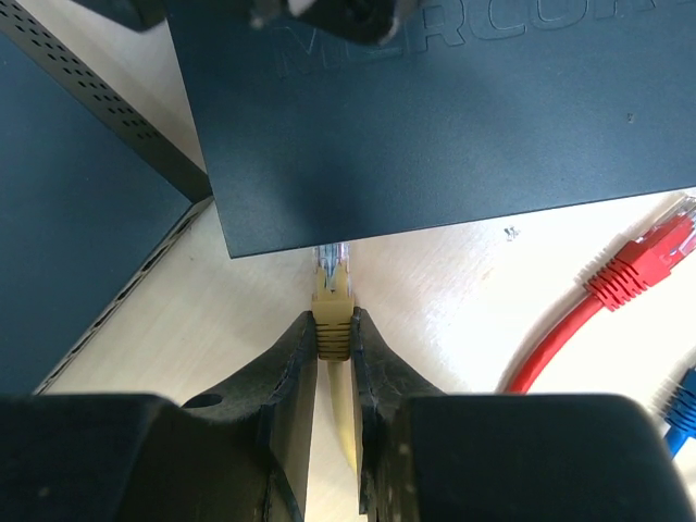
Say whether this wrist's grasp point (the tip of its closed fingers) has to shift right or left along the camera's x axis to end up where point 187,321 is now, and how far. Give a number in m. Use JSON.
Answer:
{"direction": "left", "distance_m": 0.054}

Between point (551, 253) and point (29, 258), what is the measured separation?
0.532ft

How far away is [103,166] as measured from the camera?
4.51 inches

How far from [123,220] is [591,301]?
148 millimetres

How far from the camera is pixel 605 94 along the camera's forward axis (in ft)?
0.343

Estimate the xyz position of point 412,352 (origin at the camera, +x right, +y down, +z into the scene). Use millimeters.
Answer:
(23, 32, 157)

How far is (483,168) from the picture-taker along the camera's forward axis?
11.0 cm

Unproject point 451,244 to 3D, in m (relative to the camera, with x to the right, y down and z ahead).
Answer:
(0.034, -0.007, 0.144)

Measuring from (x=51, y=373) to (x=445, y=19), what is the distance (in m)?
0.157

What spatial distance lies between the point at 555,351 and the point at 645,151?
0.234 ft

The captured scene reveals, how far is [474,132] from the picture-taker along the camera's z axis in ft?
0.350

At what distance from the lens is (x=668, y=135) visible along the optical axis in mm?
108

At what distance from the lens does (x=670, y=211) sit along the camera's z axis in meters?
0.137

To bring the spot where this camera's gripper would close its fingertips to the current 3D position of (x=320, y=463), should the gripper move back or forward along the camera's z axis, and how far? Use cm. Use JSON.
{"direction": "forward", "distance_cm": 2.5}

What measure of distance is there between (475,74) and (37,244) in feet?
0.419

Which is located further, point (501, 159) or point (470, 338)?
point (470, 338)

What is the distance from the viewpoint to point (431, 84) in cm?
10.3

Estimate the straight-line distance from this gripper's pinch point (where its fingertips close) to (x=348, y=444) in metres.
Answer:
0.052

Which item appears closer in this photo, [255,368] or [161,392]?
[255,368]

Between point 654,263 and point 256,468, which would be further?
point 654,263

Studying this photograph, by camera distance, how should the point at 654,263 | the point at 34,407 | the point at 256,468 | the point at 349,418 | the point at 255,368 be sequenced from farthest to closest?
the point at 349,418 > the point at 654,263 > the point at 255,368 > the point at 256,468 > the point at 34,407

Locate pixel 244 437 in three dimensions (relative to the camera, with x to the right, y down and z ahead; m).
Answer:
(-0.012, 0.019, 0.047)

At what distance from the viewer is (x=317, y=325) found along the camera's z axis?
0.138 metres

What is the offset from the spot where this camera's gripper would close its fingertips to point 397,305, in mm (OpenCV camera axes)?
(22, -5, 2)

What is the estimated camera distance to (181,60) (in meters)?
0.103

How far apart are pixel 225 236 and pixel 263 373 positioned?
1.76 inches

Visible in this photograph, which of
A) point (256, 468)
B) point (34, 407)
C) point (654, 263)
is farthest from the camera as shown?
point (654, 263)
